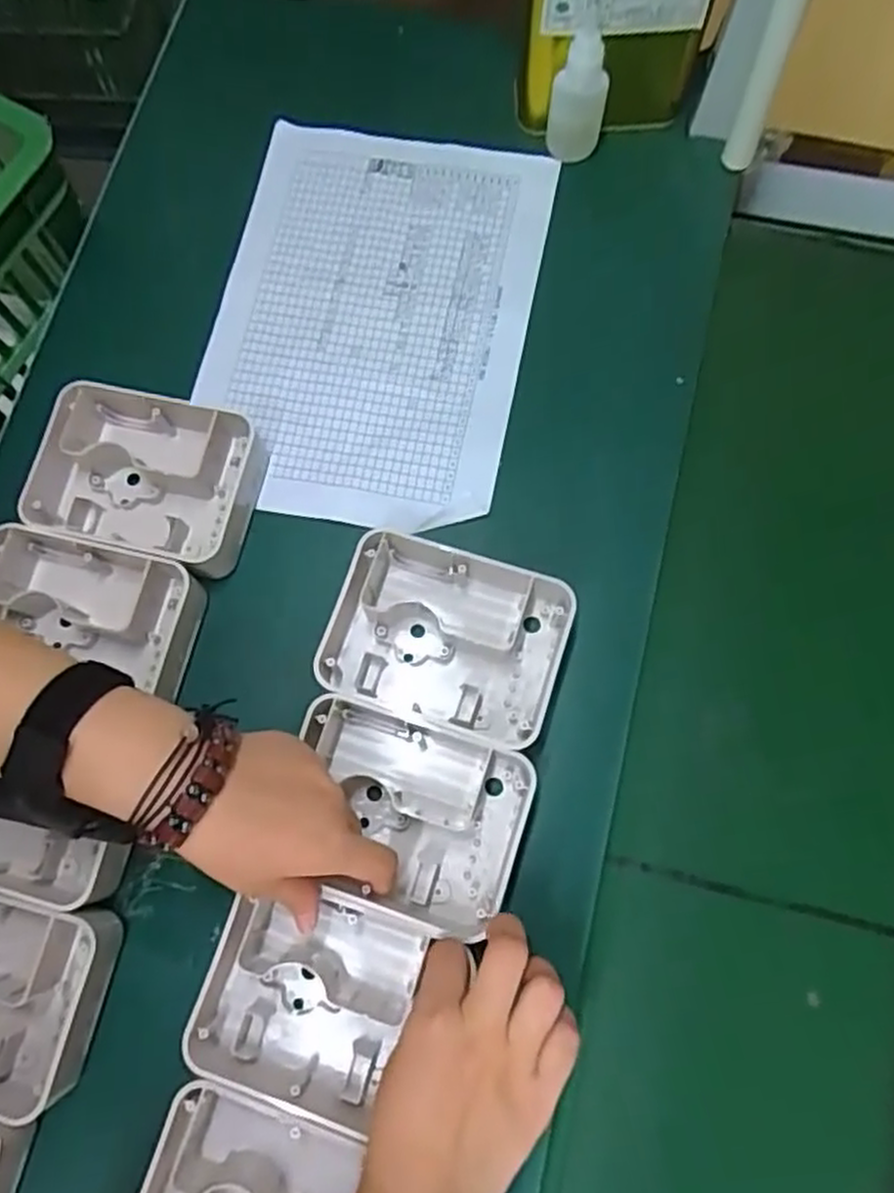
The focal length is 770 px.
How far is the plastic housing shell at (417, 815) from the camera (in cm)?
42.4
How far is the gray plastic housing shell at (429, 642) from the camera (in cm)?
44.8
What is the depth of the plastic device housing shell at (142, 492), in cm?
48.4
